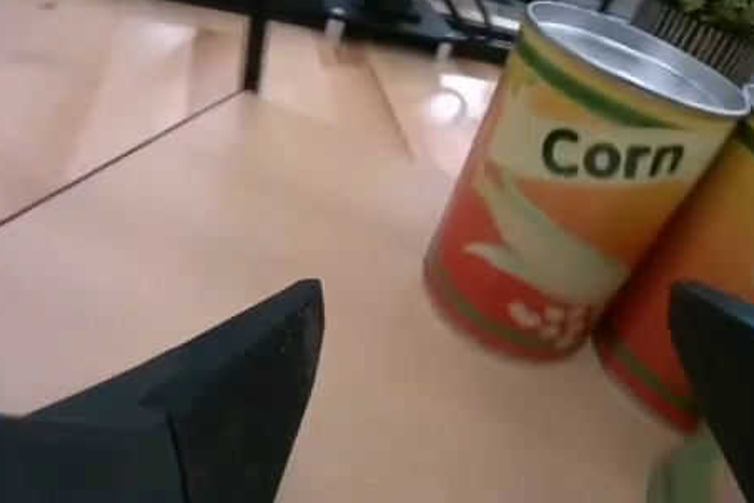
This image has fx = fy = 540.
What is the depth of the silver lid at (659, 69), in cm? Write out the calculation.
True size ≈ 6.9 cm
Endpoints: (528, 7), (748, 111)
Size in pixels = √((748 - 528)² + (111 - 7)²) = 243 px
Distance from the camera = focal length · true size / size in pixels = 540 · 6.9 / 243 = 15.3 cm
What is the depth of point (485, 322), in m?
0.175
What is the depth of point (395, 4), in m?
0.495
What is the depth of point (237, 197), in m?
0.200
